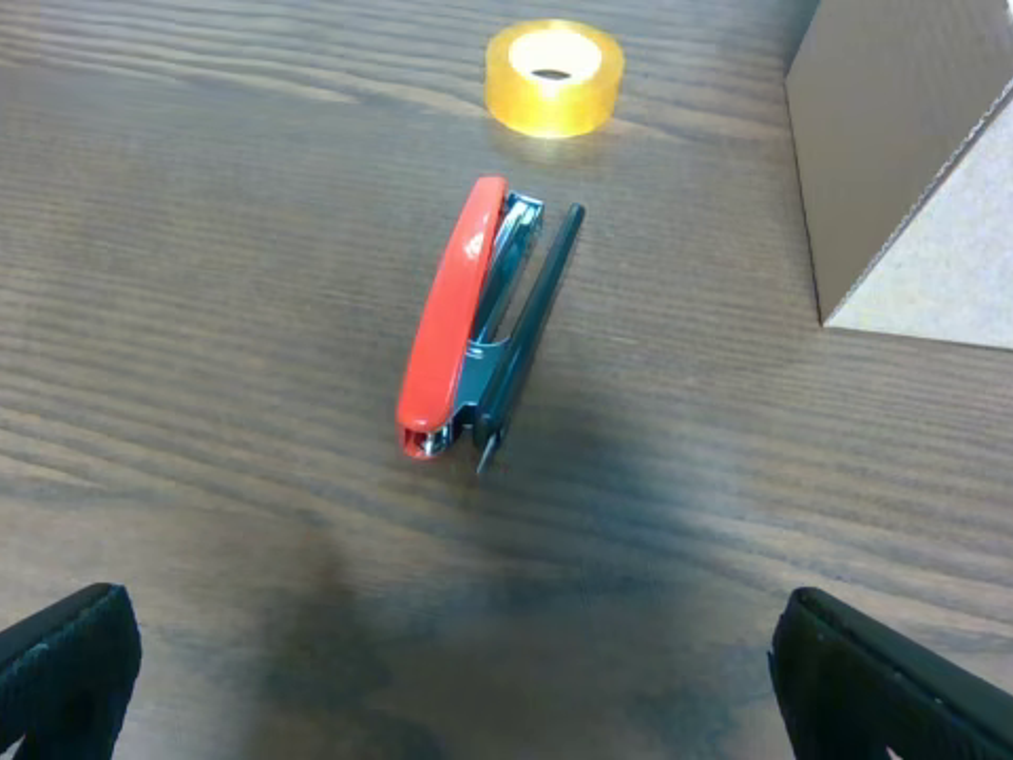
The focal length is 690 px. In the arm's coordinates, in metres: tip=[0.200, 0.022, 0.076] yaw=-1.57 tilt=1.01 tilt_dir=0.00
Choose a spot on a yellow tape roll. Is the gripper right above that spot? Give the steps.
Yellow tape roll: at (556, 60)
Spot straight below the gripper: (444, 703)
Error right in the picture ≈ 0.044 m
Error up in the picture ≈ 0.242 m
Picture right, in the arm's axes = (cos(yaw), sin(yaw)) = (cos(-1.57), sin(-1.57)) = (0.001, -1.000)
Picture up, in the arm's axes = (-sin(yaw), cos(yaw)) = (1.000, 0.001)
Move = error right × picture right + error up × picture up = 0.044 × (0.001, -1.000) + 0.242 × (1.000, 0.001) = (0.242, -0.044) m
Target = tip + move = (0.200, 0.022) + (0.242, -0.044) = (0.442, -0.022) m
Distance to move = √(0.242² + (-0.044)²) = 0.246 m
Lined up (within 0.02 m)? 0.246 ≥ 0.02, so no
